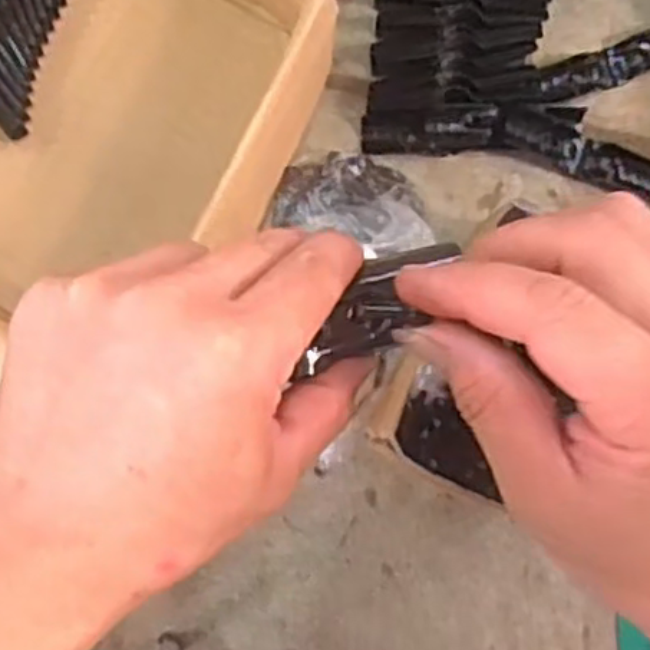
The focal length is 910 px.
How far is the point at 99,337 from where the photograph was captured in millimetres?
252

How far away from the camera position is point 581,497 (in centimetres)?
25.9

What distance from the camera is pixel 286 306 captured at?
263 millimetres

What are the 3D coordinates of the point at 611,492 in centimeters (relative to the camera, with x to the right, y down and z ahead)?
(7.7, 4.6, 25.3)

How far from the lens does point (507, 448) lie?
0.900 ft

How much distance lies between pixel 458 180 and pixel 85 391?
0.53 metres

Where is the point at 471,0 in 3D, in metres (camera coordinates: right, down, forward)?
(0.110, -0.248, 0.723)

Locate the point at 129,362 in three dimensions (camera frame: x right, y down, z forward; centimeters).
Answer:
(-5.4, 1.0, 24.8)

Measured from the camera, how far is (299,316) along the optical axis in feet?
0.87

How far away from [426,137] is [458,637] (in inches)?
15.36

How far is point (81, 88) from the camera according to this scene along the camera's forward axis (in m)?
0.72

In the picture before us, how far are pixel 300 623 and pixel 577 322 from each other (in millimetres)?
514

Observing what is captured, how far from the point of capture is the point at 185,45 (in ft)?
2.40

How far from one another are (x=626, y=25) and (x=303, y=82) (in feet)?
0.93

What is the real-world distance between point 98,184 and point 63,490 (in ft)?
1.65

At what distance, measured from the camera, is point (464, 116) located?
729 millimetres

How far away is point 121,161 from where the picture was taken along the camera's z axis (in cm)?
71.7

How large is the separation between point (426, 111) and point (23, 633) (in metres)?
0.57
